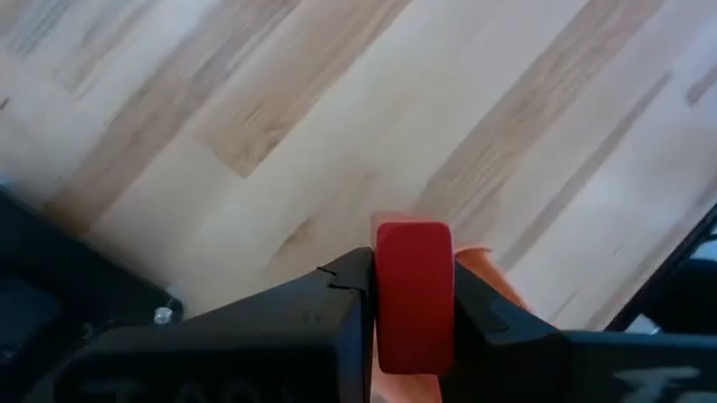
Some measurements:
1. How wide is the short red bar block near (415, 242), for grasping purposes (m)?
0.015 m.
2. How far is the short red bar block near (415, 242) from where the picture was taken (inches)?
2.9 in.
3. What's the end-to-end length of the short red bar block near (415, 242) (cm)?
3.0 cm.
